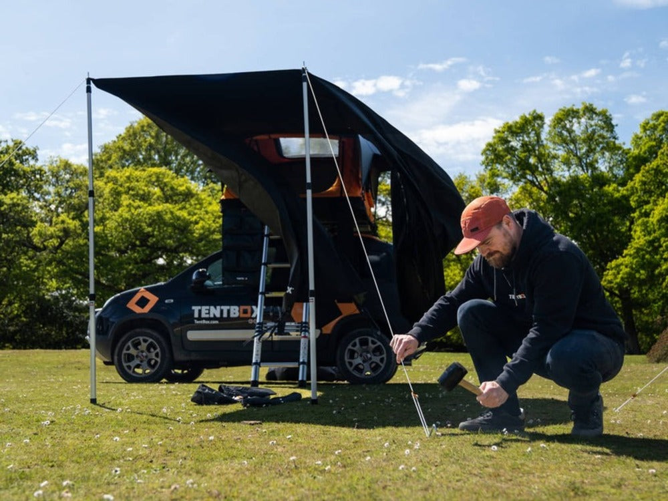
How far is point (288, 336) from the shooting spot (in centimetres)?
1063

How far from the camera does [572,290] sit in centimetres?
462

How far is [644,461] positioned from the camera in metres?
4.35

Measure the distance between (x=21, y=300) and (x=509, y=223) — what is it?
118 ft

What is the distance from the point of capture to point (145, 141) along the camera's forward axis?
5531 centimetres

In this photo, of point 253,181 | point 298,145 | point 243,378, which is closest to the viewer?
point 253,181

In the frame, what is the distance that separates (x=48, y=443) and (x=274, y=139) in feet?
19.2

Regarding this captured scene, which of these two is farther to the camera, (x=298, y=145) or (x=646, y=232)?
(x=646, y=232)

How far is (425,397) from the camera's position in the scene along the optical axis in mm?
8391

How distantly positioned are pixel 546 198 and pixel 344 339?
3399 centimetres

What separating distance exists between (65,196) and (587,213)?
85.2 ft

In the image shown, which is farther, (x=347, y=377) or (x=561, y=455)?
(x=347, y=377)

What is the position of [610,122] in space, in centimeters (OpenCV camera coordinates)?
(1413, -654, 4331)

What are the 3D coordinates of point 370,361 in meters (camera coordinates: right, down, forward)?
(0.45, 1.37, 10.45)

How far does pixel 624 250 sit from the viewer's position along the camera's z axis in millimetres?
37500

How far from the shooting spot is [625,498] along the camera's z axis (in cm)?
354

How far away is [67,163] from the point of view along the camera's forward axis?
45.8 metres

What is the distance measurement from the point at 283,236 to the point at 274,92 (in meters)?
1.60

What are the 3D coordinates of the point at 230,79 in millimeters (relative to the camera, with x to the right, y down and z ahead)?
(-1050, -1725, 8555)

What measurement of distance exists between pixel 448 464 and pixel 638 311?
40378 millimetres

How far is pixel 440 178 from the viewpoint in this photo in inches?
343

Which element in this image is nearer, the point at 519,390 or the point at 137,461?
the point at 137,461

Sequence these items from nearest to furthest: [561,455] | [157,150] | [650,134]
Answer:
1. [561,455]
2. [650,134]
3. [157,150]
